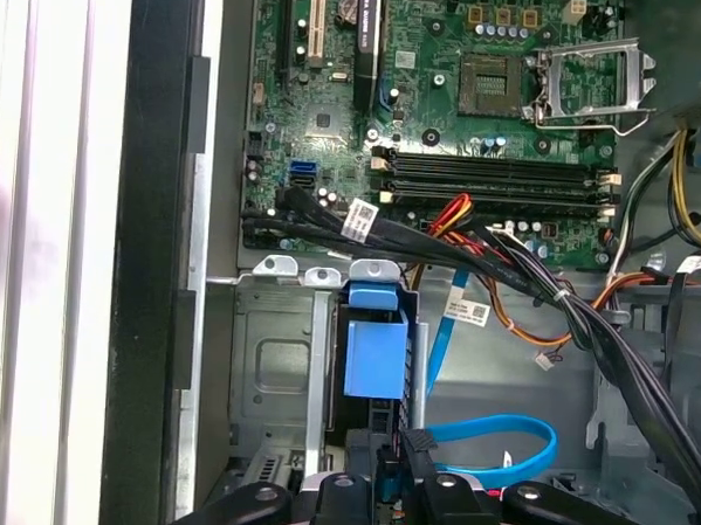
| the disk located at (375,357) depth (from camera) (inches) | 6.4 |
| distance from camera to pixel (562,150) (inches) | 12.2 |
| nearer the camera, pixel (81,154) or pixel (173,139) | pixel (173,139) |
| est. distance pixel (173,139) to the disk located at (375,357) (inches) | 3.8 |
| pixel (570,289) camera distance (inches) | 10.7 |
